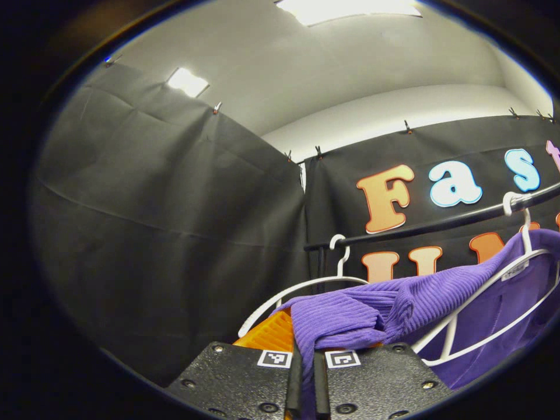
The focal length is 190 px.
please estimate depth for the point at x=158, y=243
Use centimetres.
Estimated at 42.5 centimetres.
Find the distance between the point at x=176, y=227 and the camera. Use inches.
About 19.1 inches from the camera.
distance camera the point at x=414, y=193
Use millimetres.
I'd estimate 603 millimetres.
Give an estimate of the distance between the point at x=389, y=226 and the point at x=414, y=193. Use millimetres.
Close to 187 millimetres.
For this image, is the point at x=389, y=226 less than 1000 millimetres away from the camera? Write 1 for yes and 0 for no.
1
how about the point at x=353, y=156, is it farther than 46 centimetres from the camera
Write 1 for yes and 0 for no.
1
